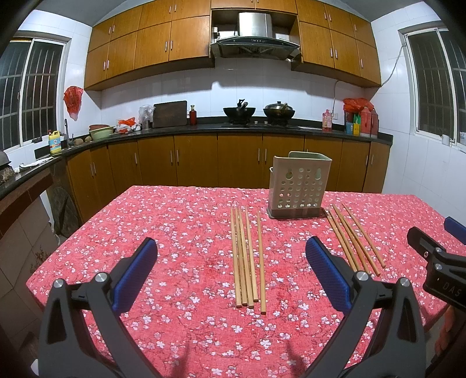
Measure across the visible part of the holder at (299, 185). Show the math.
Real size ~ 16.1 cm
Opposite edges: (296, 218), (302, 151)
Size in pixels = sqrt((302 - 296)**2 + (218 - 151)**2) = 67 px
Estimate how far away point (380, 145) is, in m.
1.430
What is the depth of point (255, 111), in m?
1.907
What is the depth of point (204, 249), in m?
0.307
